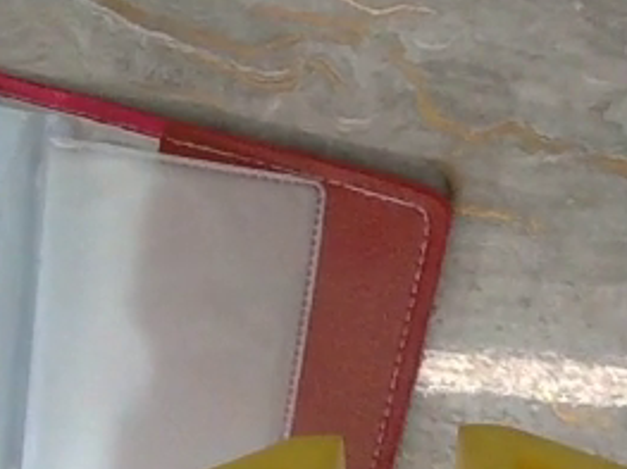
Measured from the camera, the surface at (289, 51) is 7 inches away.
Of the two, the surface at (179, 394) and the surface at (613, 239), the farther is the surface at (179, 394).
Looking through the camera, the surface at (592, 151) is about 6 inches away.
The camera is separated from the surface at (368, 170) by 7 inches.
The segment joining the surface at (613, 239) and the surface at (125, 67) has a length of 4 inches.
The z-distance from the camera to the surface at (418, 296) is 7 inches.
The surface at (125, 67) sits 7 inches from the camera.
